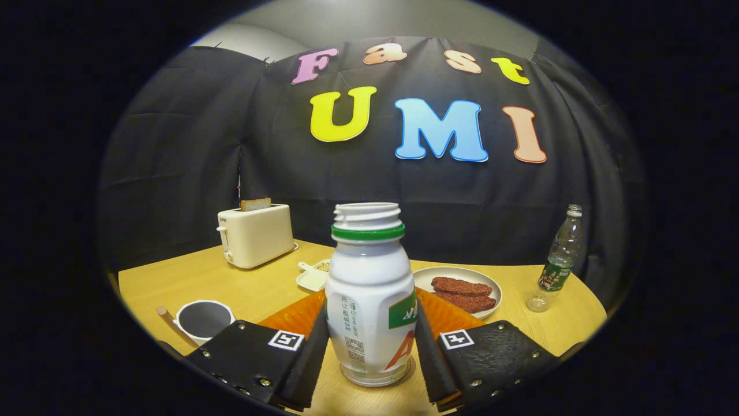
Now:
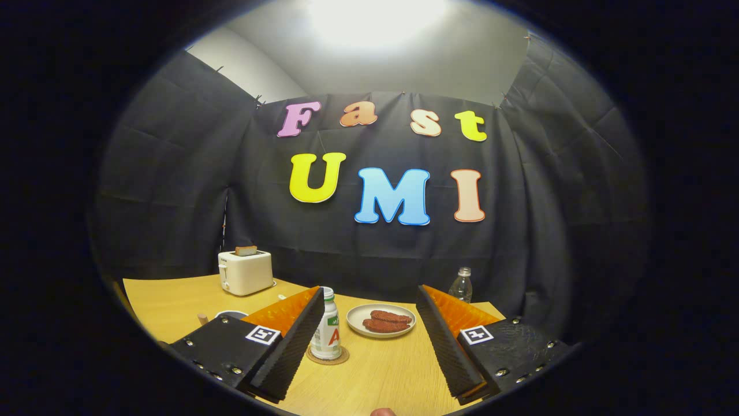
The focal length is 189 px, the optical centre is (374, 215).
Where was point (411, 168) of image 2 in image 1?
[458, 99]
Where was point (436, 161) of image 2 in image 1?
[483, 96]
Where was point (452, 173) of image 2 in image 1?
[504, 109]
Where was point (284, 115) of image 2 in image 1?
[297, 65]
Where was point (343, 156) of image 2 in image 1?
[373, 89]
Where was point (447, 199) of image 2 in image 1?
[502, 136]
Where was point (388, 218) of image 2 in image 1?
[438, 153]
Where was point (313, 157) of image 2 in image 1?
[336, 94]
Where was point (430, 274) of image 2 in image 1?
[490, 227]
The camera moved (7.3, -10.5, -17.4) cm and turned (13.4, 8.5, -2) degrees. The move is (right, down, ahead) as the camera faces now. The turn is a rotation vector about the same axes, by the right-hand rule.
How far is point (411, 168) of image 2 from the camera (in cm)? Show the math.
In image 1: (458, 99)
Lens distortion: too large to triangulate
Depth by eye ≈ 87.4 cm
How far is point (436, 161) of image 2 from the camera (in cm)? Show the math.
In image 1: (483, 96)
Lens distortion: too large to triangulate
Depth by eye ≈ 86.4 cm
